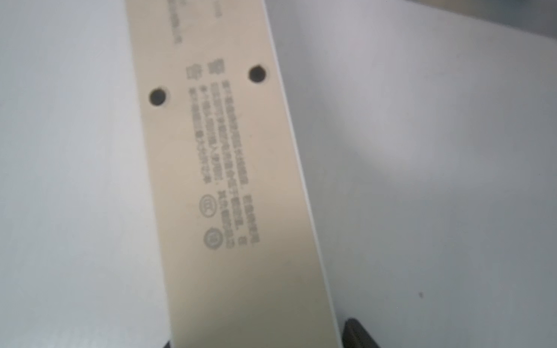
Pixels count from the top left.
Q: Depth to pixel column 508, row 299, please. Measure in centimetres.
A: about 10 cm
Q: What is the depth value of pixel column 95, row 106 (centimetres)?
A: about 11 cm
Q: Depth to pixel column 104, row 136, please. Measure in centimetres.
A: about 11 cm
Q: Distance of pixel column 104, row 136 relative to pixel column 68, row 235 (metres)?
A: about 0.04 m
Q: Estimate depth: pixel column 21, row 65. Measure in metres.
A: about 0.12 m
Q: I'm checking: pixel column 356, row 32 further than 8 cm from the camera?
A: yes
